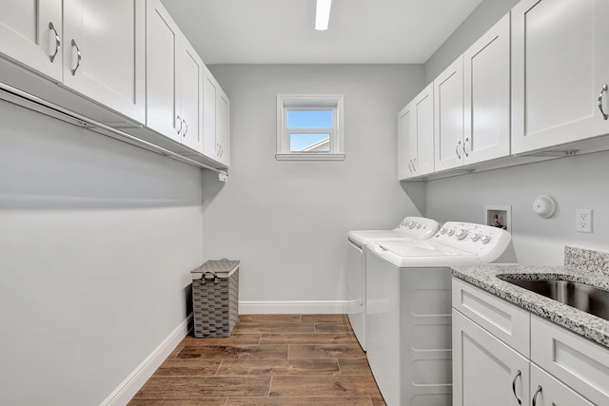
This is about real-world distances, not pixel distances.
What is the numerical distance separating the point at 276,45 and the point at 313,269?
223cm

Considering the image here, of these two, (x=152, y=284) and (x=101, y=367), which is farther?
(x=152, y=284)

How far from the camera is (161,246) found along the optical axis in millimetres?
2176

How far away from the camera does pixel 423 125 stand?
96.6 inches

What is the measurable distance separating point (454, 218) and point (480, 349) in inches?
58.7

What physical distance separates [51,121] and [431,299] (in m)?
1.93

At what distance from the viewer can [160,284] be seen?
2.16 meters

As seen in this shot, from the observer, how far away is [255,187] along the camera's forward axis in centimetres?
313

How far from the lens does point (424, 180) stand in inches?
122

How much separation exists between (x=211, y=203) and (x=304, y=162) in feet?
3.49

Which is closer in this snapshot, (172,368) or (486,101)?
(486,101)

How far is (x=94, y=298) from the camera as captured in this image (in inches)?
57.7

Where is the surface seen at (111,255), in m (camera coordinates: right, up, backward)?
(-1.04, -0.28, -1.60)

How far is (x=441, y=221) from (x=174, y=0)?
2815 mm

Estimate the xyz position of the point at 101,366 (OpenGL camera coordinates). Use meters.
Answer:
(-1.04, -0.84, -1.52)

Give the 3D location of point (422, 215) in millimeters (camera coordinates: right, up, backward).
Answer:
(1251, -131, -3133)

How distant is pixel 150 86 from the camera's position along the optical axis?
147 cm

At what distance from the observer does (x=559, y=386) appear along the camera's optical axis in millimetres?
857

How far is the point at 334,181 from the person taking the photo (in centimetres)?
315

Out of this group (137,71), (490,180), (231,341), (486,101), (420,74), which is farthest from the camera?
(420,74)

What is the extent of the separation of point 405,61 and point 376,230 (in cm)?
178

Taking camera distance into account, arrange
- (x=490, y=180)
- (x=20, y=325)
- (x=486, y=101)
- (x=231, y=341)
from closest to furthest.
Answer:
(x=20, y=325)
(x=486, y=101)
(x=490, y=180)
(x=231, y=341)

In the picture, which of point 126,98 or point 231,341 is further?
point 231,341
